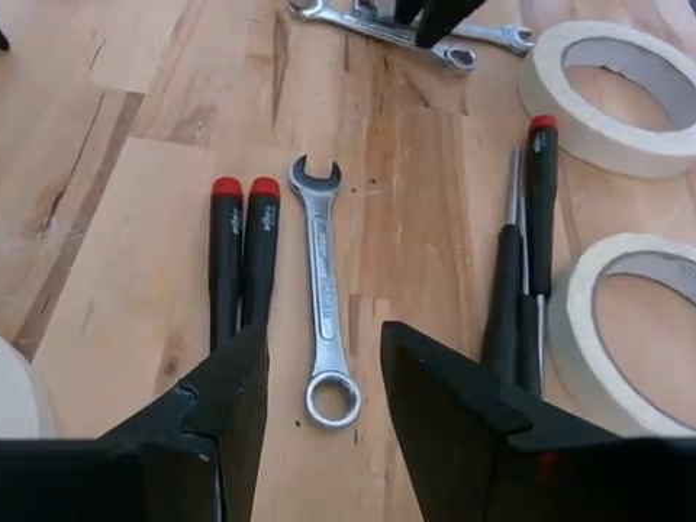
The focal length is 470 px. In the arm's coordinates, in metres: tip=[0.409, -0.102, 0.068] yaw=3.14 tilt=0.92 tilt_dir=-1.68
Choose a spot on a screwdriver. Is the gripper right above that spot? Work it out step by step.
Screwdriver: at (500, 334)
Going straight down, the gripper lands at: (286, 425)
Error right in the picture ~ 0.086 m
Error up in the picture ~ 0.035 m
Picture right, in the arm's axes = (cos(yaw), sin(yaw)) = (cos(3.14), sin(3.14)) = (-1.000, 0.002)
Picture up, in the arm's axes = (-sin(yaw), cos(yaw)) = (-0.002, -1.000)
Move = error right * picture right + error up * picture up = 0.086 * (-1.000, 0.002) + 0.035 * (-0.002, -1.000) = (-0.086, -0.035) m
Goal = tip + move = (0.409, -0.102) + (-0.086, -0.035) = (0.323, -0.137) m
Distance to move = sqrt((-0.086)**2 + (-0.035)**2) = 0.093 m
Lined up (within 0.02 m)? 0.093 >= 0.02, so no
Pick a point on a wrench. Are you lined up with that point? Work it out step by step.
Wrench: at (316, 189)
Going straight down, the gripper lands at: (286, 425)
Error right in the picture ~ 0.014 m
Error up in the picture ~ 0.107 m
Picture right, in the arm's axes = (cos(yaw), sin(yaw)) = (cos(3.14), sin(3.14)) = (-1.000, 0.002)
Picture up, in the arm's axes = (-sin(yaw), cos(yaw)) = (-0.002, -1.000)
Move = error right * picture right + error up * picture up = 0.014 * (-1.000, 0.002) + 0.107 * (-0.002, -1.000) = (-0.014, -0.107) m
Goal = tip + move = (0.409, -0.102) + (-0.014, -0.107) = (0.395, -0.209) m
Distance to move = sqrt((-0.014)**2 + (-0.107)**2) = 0.108 m
Lined up (within 0.02 m)? 0.108 >= 0.02, so no
